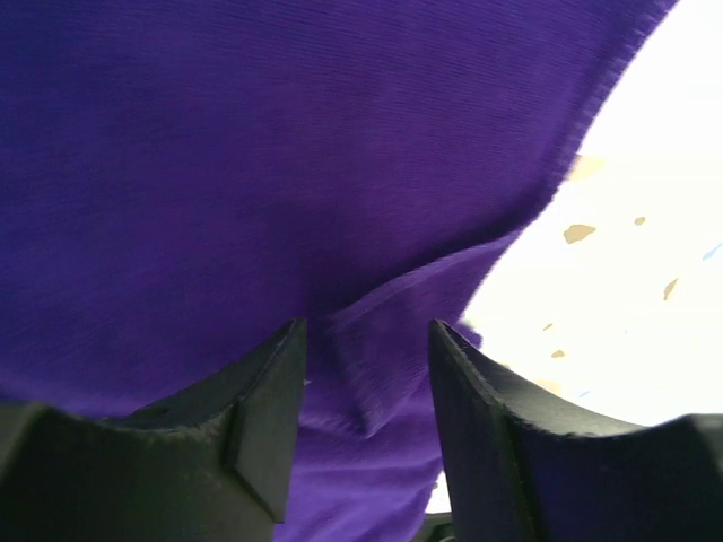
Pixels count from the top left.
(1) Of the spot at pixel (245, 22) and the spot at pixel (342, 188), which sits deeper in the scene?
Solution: My answer is the spot at pixel (342, 188).
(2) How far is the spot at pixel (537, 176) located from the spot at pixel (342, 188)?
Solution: ~2.8 inches
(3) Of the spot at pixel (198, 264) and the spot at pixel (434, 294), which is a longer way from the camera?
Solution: Probably the spot at pixel (434, 294).
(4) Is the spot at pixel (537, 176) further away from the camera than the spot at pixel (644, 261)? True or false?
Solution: false
